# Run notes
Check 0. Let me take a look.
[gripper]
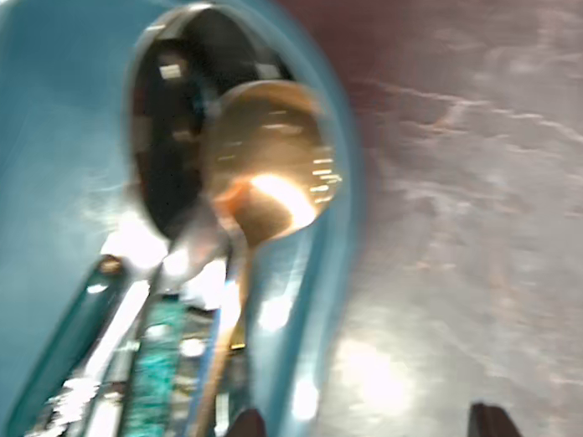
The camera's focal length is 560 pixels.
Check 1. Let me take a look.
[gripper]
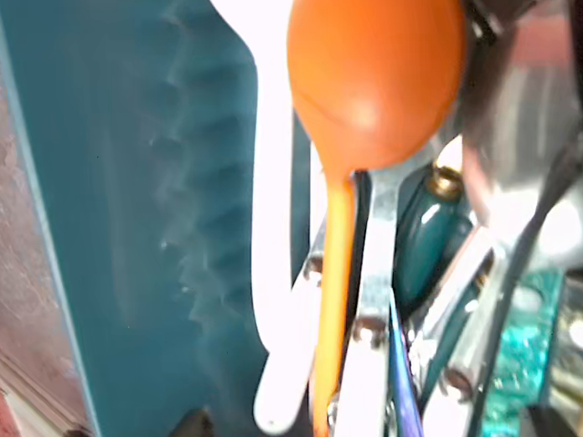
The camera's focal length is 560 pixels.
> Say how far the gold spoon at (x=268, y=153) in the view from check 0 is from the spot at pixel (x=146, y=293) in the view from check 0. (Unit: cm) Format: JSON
{"estimate_cm": 8.2}
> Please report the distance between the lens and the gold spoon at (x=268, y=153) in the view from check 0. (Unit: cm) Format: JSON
{"estimate_cm": 15.5}
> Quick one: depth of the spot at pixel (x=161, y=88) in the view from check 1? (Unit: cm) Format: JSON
{"estimate_cm": 14.5}
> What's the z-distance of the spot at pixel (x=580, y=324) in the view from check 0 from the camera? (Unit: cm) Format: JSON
{"estimate_cm": 19.0}
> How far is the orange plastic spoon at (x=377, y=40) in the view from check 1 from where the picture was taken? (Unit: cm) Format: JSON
{"estimate_cm": 9.4}
